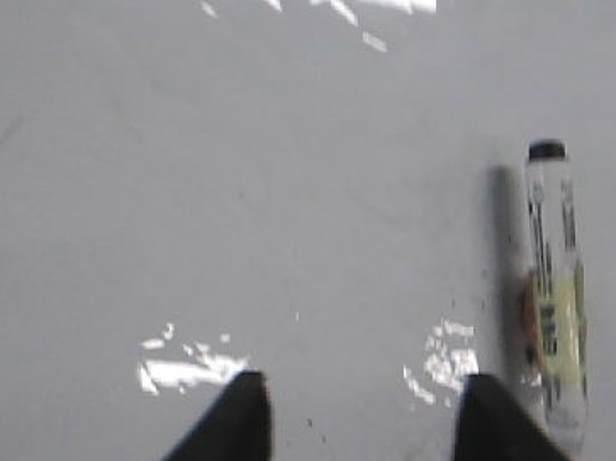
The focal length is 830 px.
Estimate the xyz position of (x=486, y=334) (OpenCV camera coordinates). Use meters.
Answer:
(0.068, 0.040, 0.315)

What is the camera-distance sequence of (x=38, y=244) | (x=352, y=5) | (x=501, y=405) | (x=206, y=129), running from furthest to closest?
(x=352, y=5) → (x=206, y=129) → (x=38, y=244) → (x=501, y=405)

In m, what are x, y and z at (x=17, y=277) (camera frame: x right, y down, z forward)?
(-0.081, 0.013, 0.245)

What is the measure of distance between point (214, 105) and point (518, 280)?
5.40 inches

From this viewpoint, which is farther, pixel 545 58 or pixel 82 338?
pixel 545 58

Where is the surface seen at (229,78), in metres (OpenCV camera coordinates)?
(-0.025, -0.049, 0.272)

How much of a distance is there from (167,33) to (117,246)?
0.223 ft

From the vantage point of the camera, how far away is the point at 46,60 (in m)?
0.248

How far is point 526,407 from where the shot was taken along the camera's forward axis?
0.322 metres

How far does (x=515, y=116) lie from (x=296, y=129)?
3.74 inches

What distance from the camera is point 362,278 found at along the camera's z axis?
292 millimetres

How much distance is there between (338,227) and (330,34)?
0.067 metres

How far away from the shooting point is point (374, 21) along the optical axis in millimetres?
296

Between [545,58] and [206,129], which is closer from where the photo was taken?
[206,129]

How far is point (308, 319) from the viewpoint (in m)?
0.283

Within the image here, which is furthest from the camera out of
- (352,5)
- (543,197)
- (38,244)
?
(543,197)

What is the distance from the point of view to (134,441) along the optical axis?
25.8 cm

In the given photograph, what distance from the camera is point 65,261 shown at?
250 millimetres

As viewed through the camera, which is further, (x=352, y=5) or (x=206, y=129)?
(x=352, y=5)

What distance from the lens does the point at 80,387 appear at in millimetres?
251

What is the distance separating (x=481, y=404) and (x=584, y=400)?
229 millimetres

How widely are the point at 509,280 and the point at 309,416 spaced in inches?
3.79

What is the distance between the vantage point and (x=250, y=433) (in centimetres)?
9.6
